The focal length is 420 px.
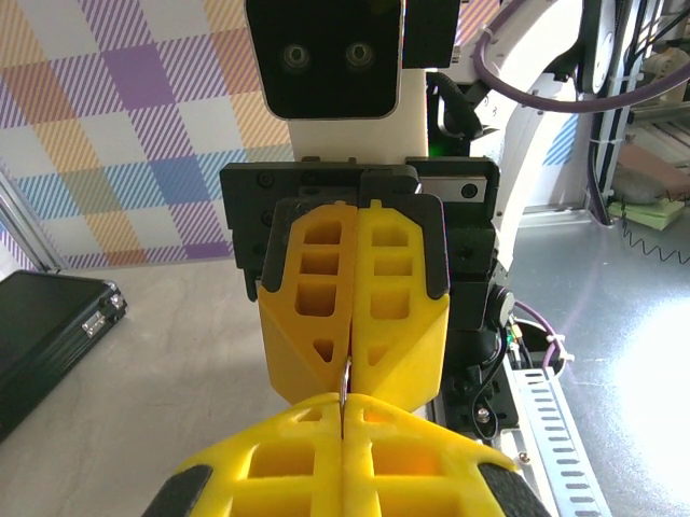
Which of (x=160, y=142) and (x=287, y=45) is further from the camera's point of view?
(x=160, y=142)

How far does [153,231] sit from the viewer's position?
0.820 metres

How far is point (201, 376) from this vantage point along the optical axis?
0.530 meters

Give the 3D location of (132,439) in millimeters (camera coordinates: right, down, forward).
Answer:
(-231, 201, 469)

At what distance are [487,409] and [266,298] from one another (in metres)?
0.382

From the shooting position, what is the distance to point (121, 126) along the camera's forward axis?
2.292 ft

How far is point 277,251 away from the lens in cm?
12.0

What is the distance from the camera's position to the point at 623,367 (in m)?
0.448

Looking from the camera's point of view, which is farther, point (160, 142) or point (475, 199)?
point (160, 142)

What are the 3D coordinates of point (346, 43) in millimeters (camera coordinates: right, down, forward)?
(2, -61, 119)

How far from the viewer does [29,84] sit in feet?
2.186

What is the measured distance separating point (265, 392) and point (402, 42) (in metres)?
0.448

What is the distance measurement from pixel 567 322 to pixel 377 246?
48.0 cm

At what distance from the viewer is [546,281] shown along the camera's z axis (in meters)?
0.573

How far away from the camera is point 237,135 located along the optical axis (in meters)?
0.695

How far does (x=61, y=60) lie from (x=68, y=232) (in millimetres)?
334

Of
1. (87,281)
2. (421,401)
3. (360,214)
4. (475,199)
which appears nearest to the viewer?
(421,401)
